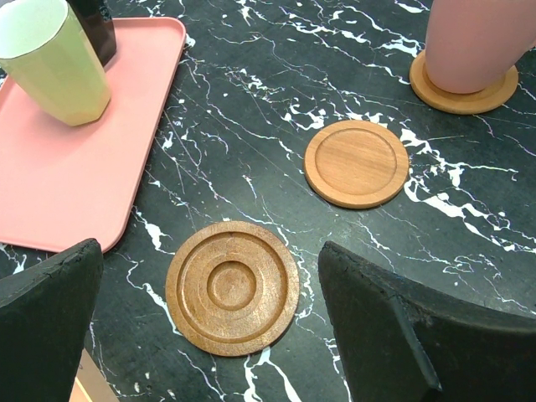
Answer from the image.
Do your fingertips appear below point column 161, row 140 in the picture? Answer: Yes
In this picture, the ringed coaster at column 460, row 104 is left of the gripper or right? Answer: Right
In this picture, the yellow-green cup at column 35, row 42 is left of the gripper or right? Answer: Left
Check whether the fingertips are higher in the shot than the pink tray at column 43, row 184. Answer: No
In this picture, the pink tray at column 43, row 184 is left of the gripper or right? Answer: Left
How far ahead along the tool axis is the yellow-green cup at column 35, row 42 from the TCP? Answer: Approximately 21.9 cm
